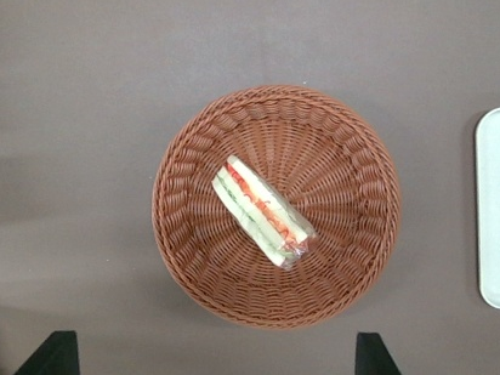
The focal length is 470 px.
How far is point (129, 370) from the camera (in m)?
0.641
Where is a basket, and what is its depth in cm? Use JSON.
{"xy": [344, 164], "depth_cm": 59.0}
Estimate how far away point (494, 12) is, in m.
0.576
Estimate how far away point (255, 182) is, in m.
0.533
